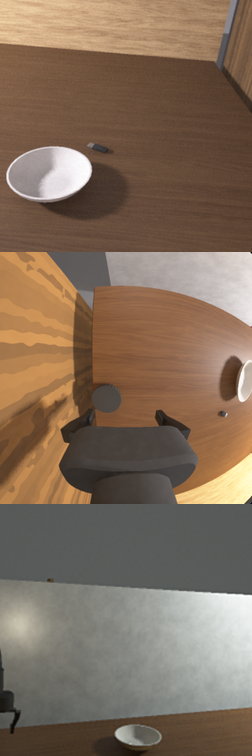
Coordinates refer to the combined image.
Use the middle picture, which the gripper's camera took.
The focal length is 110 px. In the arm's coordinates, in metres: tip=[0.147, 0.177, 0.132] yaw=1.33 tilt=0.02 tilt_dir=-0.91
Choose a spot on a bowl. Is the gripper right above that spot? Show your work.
Bowl: at (244, 381)
Spot straight below the gripper: (124, 392)
Gap right in the picture ≈ 0.426 m
Gap up in the picture ≈ 0.035 m
Picture right, in the arm's axes = (cos(yaw), sin(yaw)) = (cos(1.33), sin(1.33)) = (0.238, 0.971)
Picture up, in the arm's axes = (-sin(yaw), cos(yaw)) = (-0.971, 0.238)
Move = gap right × picture right + gap up × picture up = 0.426 × (0.238, 0.971) + 0.035 × (-0.971, 0.238) = (0.067, 0.422) m
New position = tip + move = (0.147, 0.177) + (0.067, 0.422) = (0.214, 0.599) m
Length of the move = √(0.067² + 0.422²) = 0.427 m
Lined up (within 0.02 m)? 0.427 ≥ 0.02, so no
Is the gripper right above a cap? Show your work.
Cap: at (106, 398)
Spot straight below the gripper: (124, 392)
Gap right in the picture ≈ -0.033 m
Gap up in the picture ≈ -0.006 m
Picture right, in the arm's axes = (cos(yaw), sin(yaw)) = (cos(1.33), sin(1.33)) = (0.238, 0.971)
Picture up, in the arm's axes = (-sin(yaw), cos(yaw)) = (-0.971, 0.238)
Move = gap right × picture right + gap up × picture up = -0.033 × (0.238, 0.971) + (-0.006) × (-0.971, 0.238) = (-0.002, -0.033) m
New position = tip + move = (0.147, 0.177) + (-0.002, -0.033) = (0.145, 0.144) m
Length of the move = √((-0.002)² + (-0.033)²) = 0.033 m
Lined up (within 0.02 m)? 0.033 ≥ 0.02, so no
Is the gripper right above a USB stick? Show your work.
USB stick: at (223, 414)
Spot straight below the gripper: (124, 392)
Gap right in the picture ≈ 0.325 m
Gap up in the picture ≈ -0.075 m
Picture right, in the arm's axes = (cos(yaw), sin(yaw)) = (cos(1.33), sin(1.33)) = (0.238, 0.971)
Picture up, in the arm's axes = (-sin(yaw), cos(yaw)) = (-0.971, 0.238)
Move = gap right × picture right + gap up × picture up = 0.325 × (0.238, 0.971) + (-0.075) × (-0.971, 0.238) = (0.150, 0.298) m
New position = tip + move = (0.147, 0.177) + (0.150, 0.298) = (0.297, 0.475) m
Length of the move = √(0.150² + 0.298²) = 0.334 m
Lined up (within 0.02 m)? 0.334 ≥ 0.02, so no
